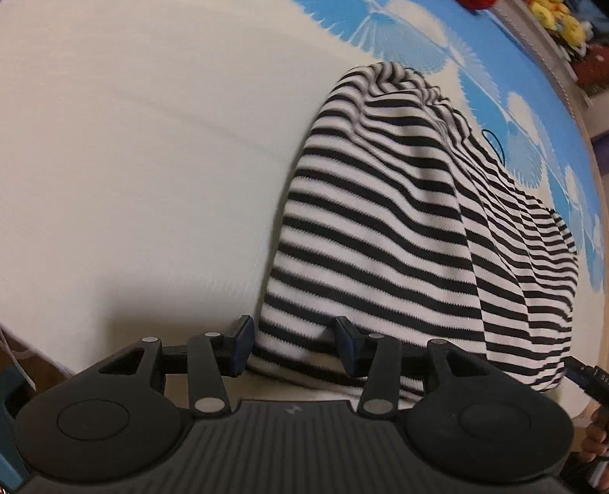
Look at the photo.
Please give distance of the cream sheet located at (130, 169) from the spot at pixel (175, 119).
Straight line: 49 millimetres.
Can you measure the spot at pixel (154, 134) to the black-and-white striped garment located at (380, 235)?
approx 167 millimetres
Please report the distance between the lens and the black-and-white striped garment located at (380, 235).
I'd say 172 millimetres.
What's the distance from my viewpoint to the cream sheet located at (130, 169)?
It's roughly 159 millimetres from the lens.
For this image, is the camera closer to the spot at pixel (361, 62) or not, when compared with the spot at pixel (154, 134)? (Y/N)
N
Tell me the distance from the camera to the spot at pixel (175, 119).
Around 175 millimetres.
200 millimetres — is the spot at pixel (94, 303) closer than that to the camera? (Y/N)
Y
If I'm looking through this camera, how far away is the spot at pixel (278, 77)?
Looks like 213 millimetres.
